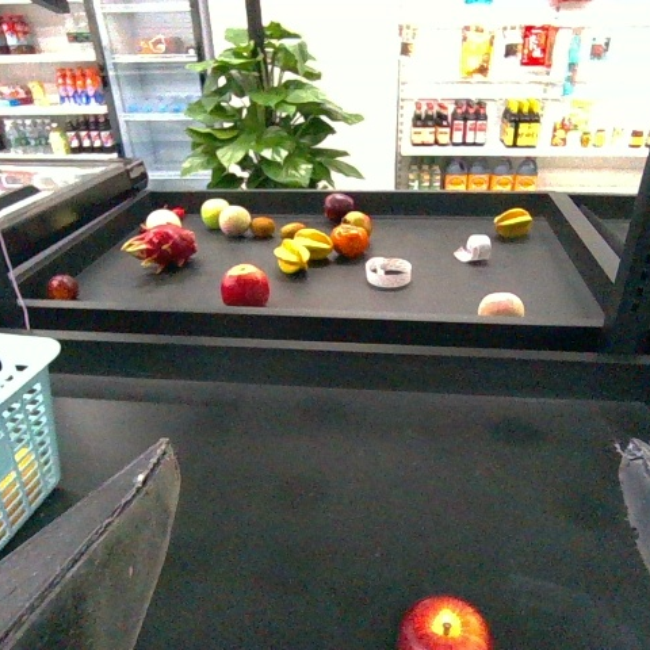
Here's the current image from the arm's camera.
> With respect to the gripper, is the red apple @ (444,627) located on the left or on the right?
right
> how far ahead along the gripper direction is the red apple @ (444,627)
18.5 centimetres
